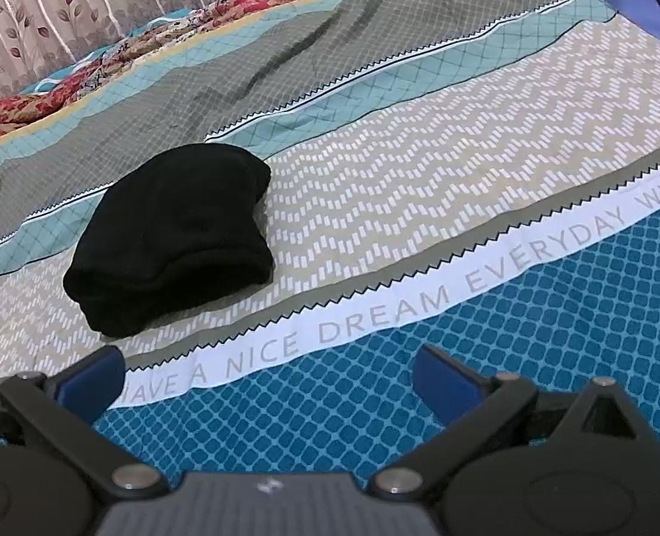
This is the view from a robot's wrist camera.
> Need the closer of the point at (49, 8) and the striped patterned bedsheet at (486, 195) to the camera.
The striped patterned bedsheet at (486, 195).
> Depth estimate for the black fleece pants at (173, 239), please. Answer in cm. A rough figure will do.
Approximately 37 centimeters.
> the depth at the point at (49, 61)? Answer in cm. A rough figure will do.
Approximately 113 centimeters.
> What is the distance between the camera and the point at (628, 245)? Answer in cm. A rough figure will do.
Approximately 26 centimeters.
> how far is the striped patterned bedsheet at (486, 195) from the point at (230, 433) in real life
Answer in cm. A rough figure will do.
Approximately 26 centimeters.
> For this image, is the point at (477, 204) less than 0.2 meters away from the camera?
No.
